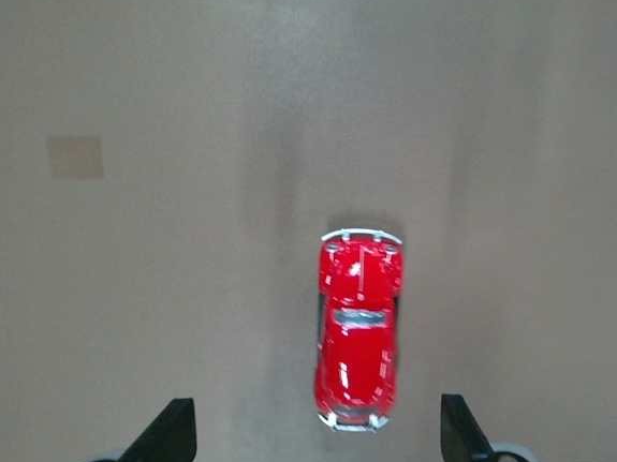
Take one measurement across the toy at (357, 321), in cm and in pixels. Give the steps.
Physical size: about 11.8 cm
Edges: (351, 431), (363, 227)
Apparent size = sqrt((363 - 351)^2 + (431 - 227)^2) = 204 px
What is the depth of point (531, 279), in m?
0.240
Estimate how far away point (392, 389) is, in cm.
22.7
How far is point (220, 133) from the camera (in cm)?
22.7
